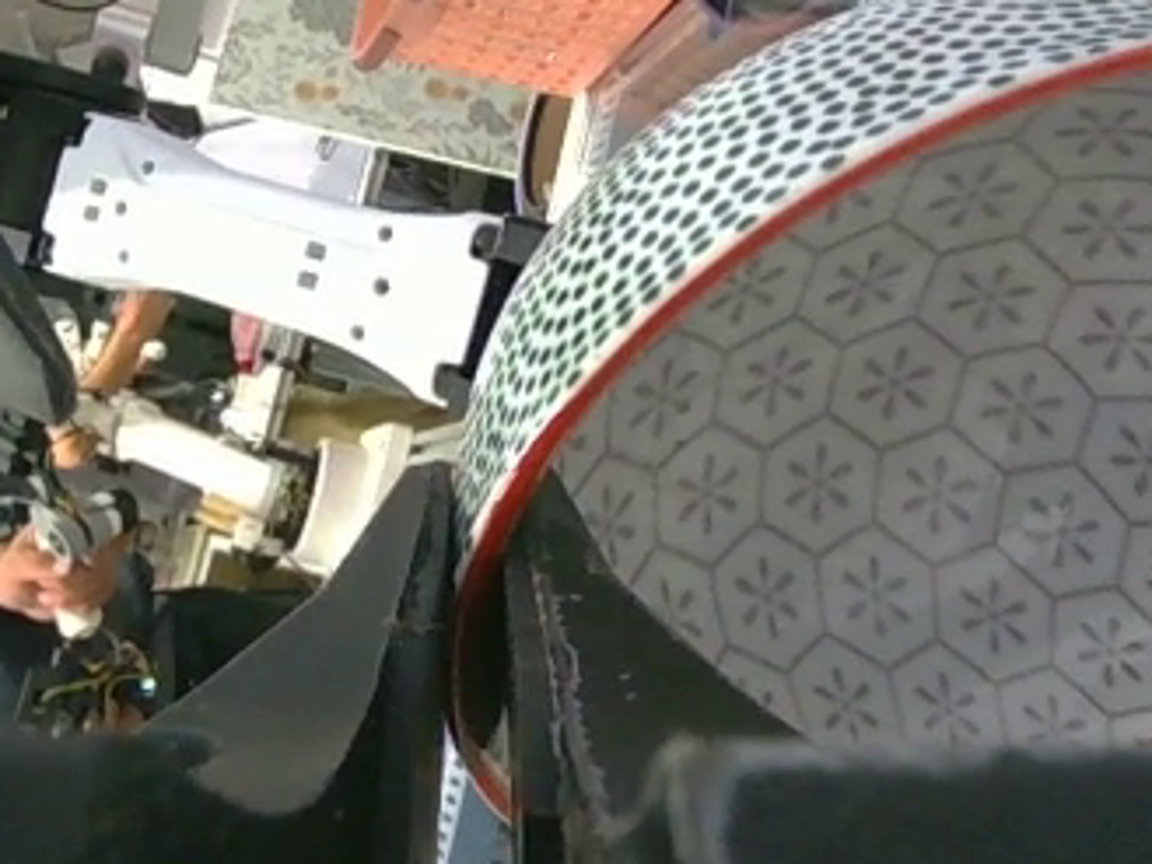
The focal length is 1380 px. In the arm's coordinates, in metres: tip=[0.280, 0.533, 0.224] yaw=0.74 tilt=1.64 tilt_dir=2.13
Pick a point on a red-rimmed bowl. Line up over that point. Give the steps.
Red-rimmed bowl: at (971, 362)
Spot straight below the gripper: (1078, 624)
Gap right in the image ≈ 0.019 m (as if seen from straight overhead; perspective puts the point's pixel left of the landing spot)
Gap up in the image ≈ 0.019 m
Image right, in the arm's axes = (cos(yaw), sin(yaw)) = (cos(0.74), sin(0.74)) = (0.738, 0.674)
Image up, in the arm's axes = (-sin(yaw), cos(yaw)) = (-0.674, 0.738)
Move = gap right × image right + gap up × image up = 0.019 × (0.738, 0.674) + 0.019 × (-0.674, 0.738) = (0.001, 0.027) m
Goal = tip + move = (0.280, 0.533) + (0.001, 0.027) = (0.281, 0.560) m
Length of the move = √(0.001² + 0.027²) = 0.027 m
Lined up before the move (within 0.02 m)? 0.027 ≥ 0.02, so no
